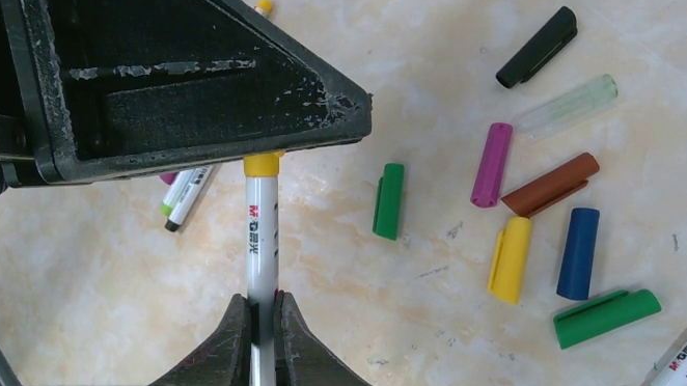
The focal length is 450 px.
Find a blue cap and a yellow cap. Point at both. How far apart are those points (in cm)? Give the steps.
Blue cap: pixel (574, 284), depth ≈ 19.8 cm
Yellow cap: pixel (513, 239), depth ≈ 21.5 cm
Offset in the image plane ≈ 2.8 cm
Depth offset = 21.5 - 19.8 = 1.7 cm
Straight-line distance = √(offset in the image plane² + depth offset²) = √(2.8² + 1.7²) = 3.3 cm
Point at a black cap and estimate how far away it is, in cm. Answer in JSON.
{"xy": [558, 31], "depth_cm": 21.4}
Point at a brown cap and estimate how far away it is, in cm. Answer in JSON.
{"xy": [555, 186], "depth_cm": 20.8}
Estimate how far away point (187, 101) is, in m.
0.119
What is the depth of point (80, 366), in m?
0.350
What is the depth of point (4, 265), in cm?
40.8
